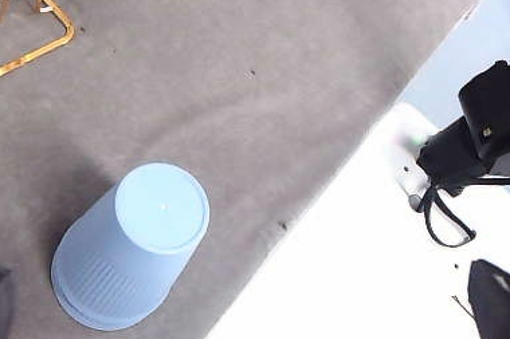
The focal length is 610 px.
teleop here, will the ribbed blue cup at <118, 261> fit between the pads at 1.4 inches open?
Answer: no
